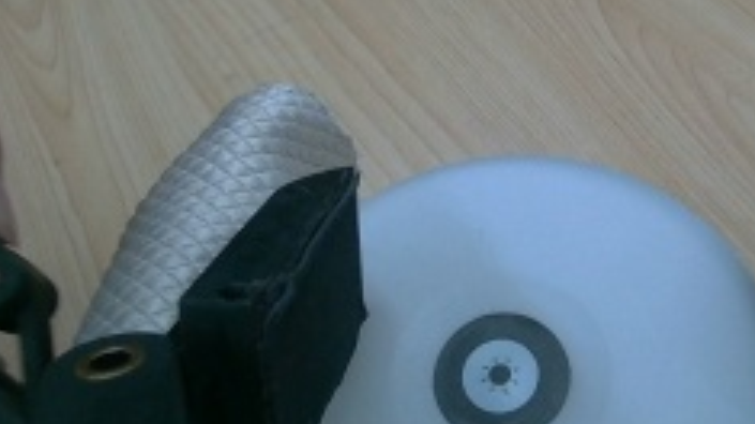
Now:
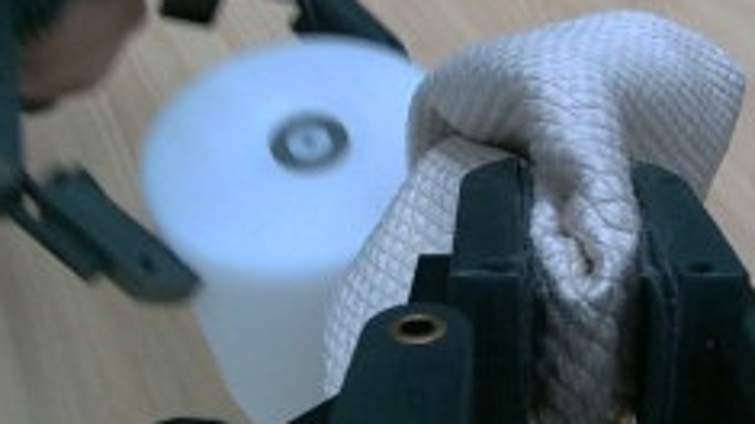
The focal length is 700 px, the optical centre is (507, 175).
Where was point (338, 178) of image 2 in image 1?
out of view
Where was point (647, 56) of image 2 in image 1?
moved
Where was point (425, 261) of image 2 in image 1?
on the gripper
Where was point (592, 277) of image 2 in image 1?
moved
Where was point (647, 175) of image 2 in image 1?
on the gripper
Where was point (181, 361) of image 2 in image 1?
out of view
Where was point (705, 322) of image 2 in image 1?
on the gripper
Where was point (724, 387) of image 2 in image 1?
on the gripper
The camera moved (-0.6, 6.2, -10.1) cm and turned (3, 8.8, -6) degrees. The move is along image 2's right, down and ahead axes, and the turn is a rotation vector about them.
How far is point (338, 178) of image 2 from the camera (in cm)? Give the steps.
Same point in image 1: out of view, so can't triangulate
Depth by eye: about 16.9 cm
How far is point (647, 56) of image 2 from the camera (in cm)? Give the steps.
Same point in image 1: it moved, so can't triangulate
Depth by eye: about 10.5 cm
